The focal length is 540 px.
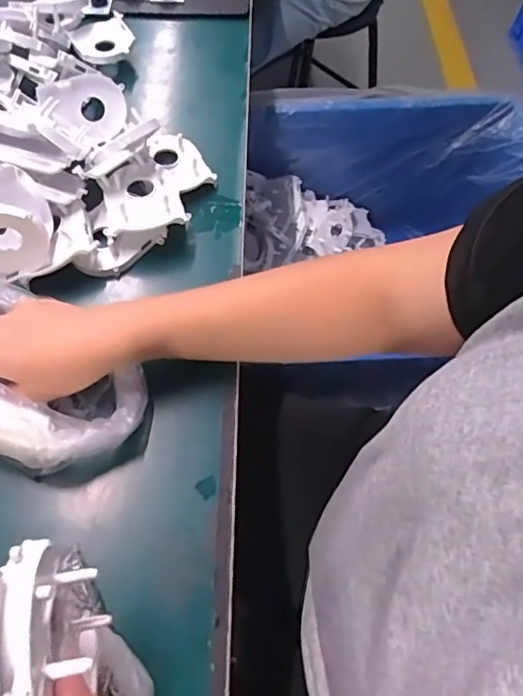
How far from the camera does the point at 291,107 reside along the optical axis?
0.753 meters

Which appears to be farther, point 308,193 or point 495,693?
point 308,193

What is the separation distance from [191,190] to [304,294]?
175mm

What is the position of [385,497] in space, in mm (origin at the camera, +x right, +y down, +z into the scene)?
(68, 81, 325)

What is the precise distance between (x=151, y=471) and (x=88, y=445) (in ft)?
0.198

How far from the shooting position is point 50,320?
0.367 m

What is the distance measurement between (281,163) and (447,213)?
30.9cm

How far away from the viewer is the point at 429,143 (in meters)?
0.817

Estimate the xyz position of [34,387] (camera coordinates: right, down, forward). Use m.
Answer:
(-0.151, 0.026, 0.350)

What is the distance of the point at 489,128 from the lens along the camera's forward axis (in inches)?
30.74

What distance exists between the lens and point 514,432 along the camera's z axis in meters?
0.249

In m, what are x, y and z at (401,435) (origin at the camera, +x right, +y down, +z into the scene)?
(0.075, 0.046, 0.313)

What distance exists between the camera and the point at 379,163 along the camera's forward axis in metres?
0.849

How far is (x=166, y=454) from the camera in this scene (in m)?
0.395

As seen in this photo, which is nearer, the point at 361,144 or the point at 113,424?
the point at 113,424

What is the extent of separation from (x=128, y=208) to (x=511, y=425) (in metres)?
0.323

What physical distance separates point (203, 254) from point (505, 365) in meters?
0.274

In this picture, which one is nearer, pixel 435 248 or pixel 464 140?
pixel 435 248

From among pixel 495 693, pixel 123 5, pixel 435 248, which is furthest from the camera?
pixel 123 5

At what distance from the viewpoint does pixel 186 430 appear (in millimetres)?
402

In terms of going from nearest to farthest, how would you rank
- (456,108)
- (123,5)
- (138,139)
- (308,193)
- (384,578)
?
1. (384,578)
2. (138,139)
3. (123,5)
4. (456,108)
5. (308,193)

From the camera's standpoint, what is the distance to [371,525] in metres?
0.340

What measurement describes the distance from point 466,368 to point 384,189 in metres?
0.681
